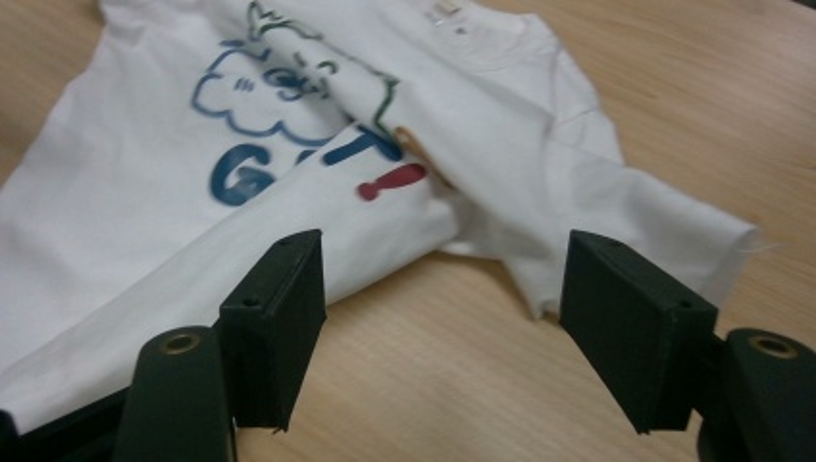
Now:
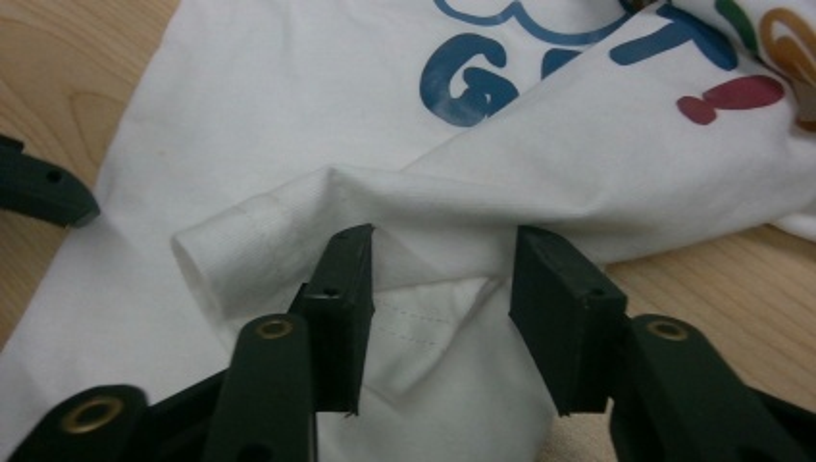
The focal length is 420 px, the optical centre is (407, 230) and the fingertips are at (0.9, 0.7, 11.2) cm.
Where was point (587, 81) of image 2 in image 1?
[305, 178]
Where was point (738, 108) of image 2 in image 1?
[394, 187]
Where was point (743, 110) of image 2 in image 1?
[398, 188]
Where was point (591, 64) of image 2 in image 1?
[310, 165]
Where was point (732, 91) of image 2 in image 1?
[393, 176]
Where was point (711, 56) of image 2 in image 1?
[386, 154]
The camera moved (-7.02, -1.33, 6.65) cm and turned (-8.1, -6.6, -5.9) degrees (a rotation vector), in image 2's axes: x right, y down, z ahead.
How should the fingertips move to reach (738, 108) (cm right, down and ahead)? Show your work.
In image 1: (394, 187)
Lens distortion: small
Without the rotation = (394, 187) rotated by (8.1, 6.6, 5.9) degrees = (451, 127)
Parallax in x = 451 - 738 = -287 px
Pixels from centre = 451 - 407 = 44 px
Depth = (focal length * move right - pixels from centre * move ahead) / parallax = (420 * (-7.02) - 44 * 6.65) / (-287) = (-2948.4 - 292.6) / (-287) = -3241 / (-287) = 11.3 cm
Right of the camera = (x - centre x) * depth / focal length = (738 - 407) * 11.3 / 420 = 8.9 cm
Down from the camera = (y - centre y) * depth / focal length = (108 - 230) * 11.3 / 420 = -3.3 cm
Offset = (right, down, depth) - fingertips = (8.9, -3.3, 11.3) - (0.9, 0.7, 11.2) = (8.0, -4.0, 0.1) cm
Between the fingers? no
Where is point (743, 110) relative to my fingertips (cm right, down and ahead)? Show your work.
In image 1: (398, 188)
Lens distortion: small
Without the rotation = (398, 188) rotated by (8.1, 6.6, 5.9) degrees = (455, 128)
Parallax in x = 455 - 743 = -288 px
Pixels from centre = 455 - 407 = 48 px
Depth = (focal length * move right - pixels from centre * move ahead) / parallax = (420 * (-7.02) - 48 * 6.65) / (-288) = (-2948.4 - 319.2) / (-288) = -3267.6 / (-288) = 11.3 cm
Right of the camera = (x - centre x) * depth / focal length = (743 - 407) * 11.3 / 420 = 9.0 cm
Down from the camera = (y - centre y) * depth / focal length = (110 - 230) * 11.3 / 420 = -3.2 cm
Offset = (right, down, depth) - fingertips = (9.0, -3.2, 11.3) - (0.9, 0.7, 11.2) = (8.1, -3.9, 0.1) cm
Between the fingers? no
